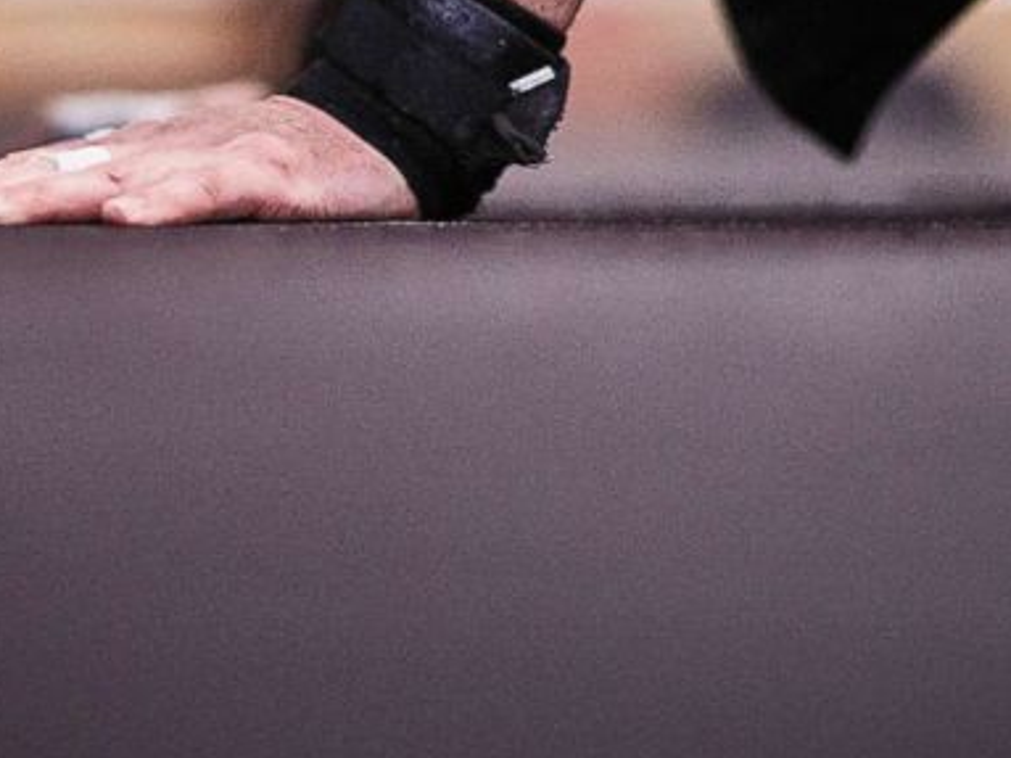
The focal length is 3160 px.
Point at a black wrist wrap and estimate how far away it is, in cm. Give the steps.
Location: (436, 77)
Edges: (339, 1), (539, 162)
Size in the image = sqrt((539 - 339)^2 + (162 - 1)^2) = 257 px
True size ≈ 8.5 cm
Depth = focal length * true size / size in the image = 3160 * 8.5 / 257 = 104.5 cm
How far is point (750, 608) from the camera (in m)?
0.780
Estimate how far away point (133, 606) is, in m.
0.764
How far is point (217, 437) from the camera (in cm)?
77.3
